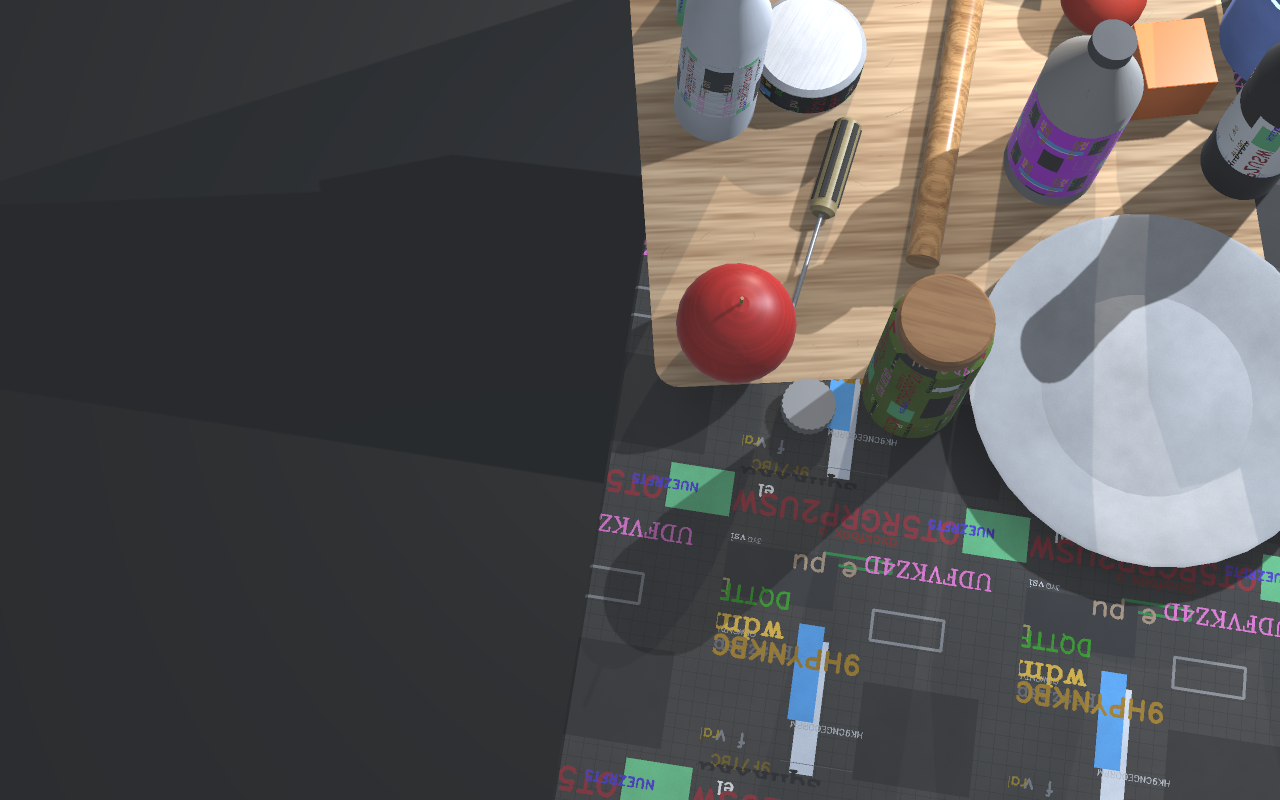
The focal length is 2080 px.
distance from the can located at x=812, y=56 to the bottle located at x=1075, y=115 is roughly 0.21 m
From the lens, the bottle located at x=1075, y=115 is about 1.40 m away.
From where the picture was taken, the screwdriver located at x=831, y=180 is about 1.51 m away.
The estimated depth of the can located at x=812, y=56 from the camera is 1.52 m.
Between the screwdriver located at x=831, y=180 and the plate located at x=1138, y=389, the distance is 0.27 m.
